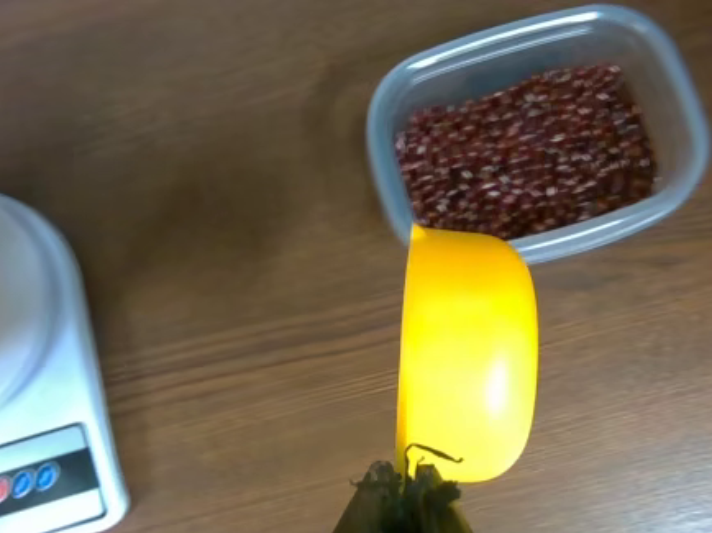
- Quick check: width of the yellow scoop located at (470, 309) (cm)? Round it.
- 3 centimetres
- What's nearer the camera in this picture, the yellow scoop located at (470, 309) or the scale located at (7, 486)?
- Looks like the yellow scoop.
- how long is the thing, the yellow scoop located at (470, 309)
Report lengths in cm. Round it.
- I'd put the yellow scoop located at (470, 309) at 5 centimetres.
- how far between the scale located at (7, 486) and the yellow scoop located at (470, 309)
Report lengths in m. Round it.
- That's roughly 0.33 metres.
